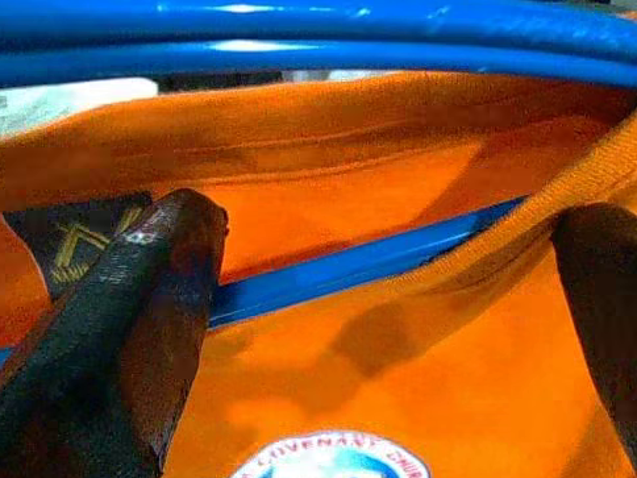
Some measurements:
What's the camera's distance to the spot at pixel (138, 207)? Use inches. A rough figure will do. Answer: Roughly 4 in from the viewpoint.
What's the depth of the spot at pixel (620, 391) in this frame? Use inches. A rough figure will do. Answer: It's about 3 in away.
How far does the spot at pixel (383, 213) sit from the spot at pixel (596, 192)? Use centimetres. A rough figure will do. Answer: 5 cm or so.
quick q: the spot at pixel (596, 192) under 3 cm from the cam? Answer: no
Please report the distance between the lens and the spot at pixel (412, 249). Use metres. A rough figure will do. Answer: About 0.10 m.
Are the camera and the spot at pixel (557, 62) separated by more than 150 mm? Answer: no
